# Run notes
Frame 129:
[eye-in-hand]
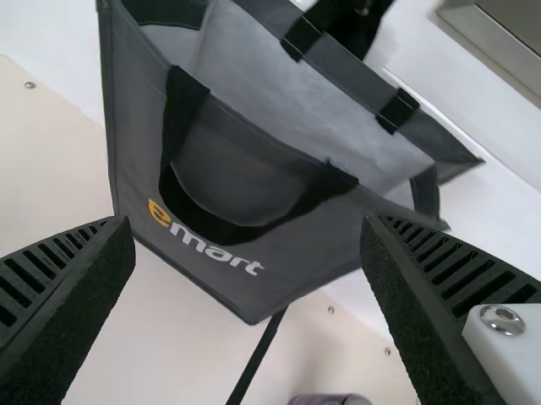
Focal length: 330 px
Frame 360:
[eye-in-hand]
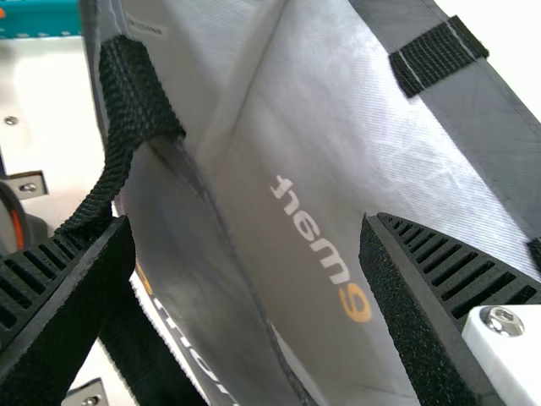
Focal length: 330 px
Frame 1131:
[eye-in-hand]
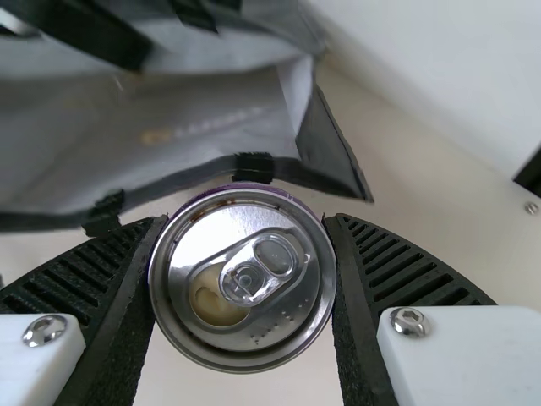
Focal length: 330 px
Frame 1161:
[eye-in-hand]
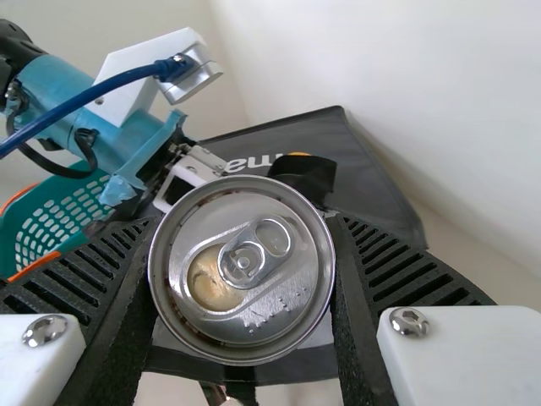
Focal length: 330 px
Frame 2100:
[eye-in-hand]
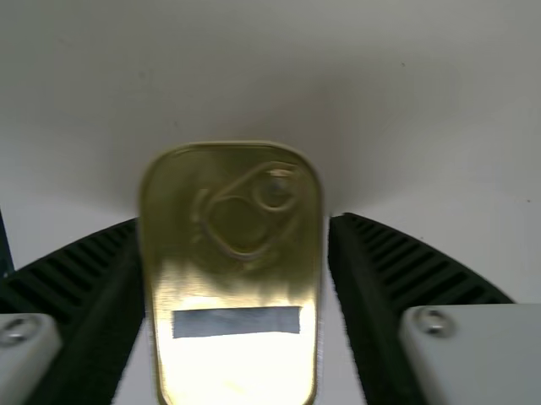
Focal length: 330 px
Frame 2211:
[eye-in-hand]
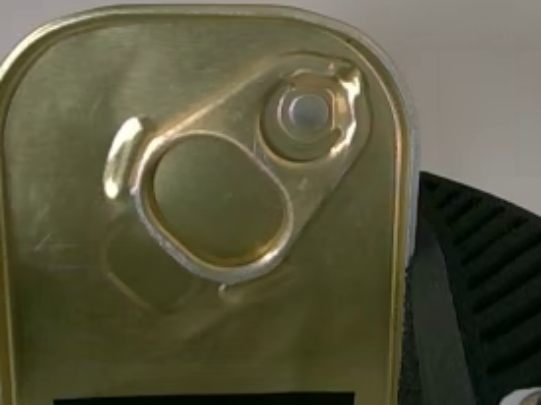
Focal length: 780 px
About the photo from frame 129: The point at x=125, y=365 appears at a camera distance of 0.46m.
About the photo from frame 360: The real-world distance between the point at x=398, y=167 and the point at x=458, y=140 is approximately 0.04m.
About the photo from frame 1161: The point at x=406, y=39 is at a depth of 0.40m.
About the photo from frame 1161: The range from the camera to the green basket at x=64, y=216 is 0.77m.
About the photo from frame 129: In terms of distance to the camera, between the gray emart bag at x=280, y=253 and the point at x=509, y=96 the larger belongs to the point at x=509, y=96.
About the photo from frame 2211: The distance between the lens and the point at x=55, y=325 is 0.10m.
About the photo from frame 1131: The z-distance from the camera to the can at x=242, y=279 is 0.09m.
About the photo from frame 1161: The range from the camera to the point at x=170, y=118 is 0.25m.
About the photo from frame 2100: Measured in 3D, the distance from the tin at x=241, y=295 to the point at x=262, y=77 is 0.09m.
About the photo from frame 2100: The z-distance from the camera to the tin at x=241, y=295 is 0.11m.
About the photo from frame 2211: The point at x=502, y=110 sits 0.25m from the camera.
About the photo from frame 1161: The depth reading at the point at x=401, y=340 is 0.06m.
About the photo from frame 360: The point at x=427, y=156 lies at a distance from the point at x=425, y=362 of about 0.14m.
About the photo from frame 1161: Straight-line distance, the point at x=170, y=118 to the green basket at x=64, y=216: 0.67m.
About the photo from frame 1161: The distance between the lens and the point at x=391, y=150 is 0.54m.
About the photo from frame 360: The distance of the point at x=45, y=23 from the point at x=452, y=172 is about 0.60m.
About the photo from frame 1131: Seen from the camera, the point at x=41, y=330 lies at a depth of 0.06m.
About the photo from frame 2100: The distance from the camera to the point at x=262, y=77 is 0.14m.
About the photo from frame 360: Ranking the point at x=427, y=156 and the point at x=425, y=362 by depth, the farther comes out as the point at x=427, y=156.
